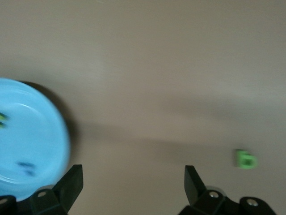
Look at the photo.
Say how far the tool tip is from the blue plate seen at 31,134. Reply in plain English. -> Looks like 22.1 centimeters.
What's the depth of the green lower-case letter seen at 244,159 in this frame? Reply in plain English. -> 28.6 centimeters.
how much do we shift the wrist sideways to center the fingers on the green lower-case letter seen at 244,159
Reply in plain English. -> Best guess: 17.7 centimeters right.
